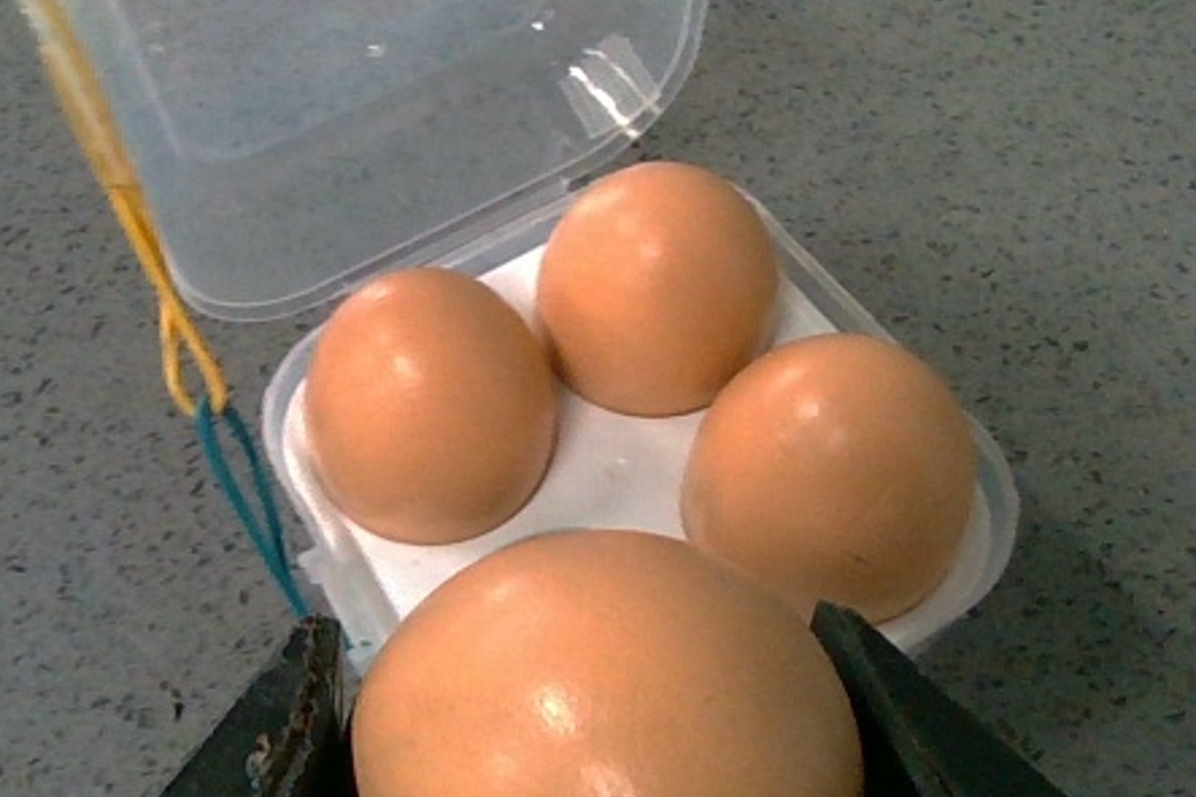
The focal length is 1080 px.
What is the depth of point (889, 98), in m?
0.26
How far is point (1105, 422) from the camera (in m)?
0.20
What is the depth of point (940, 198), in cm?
23.8
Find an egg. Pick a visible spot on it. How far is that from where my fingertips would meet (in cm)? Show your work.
Where the fingertips would meet: at (548, 649), depth ~ 10.0 cm
Egg: at (608, 765), depth ~ 7.5 cm
Forward = object depth - fingertip depth = 7.5 - 10.0 = -2.5 cm
Right of the fingertips ~ 0.2 cm
Down from the fingertips ~ 0.2 cm
Straight-line distance = sqrt(forward**2 + right**2 + down**2) = sqrt((-2.5)**2 + 0.2**2 + 0.2**2) = 2.5 cm
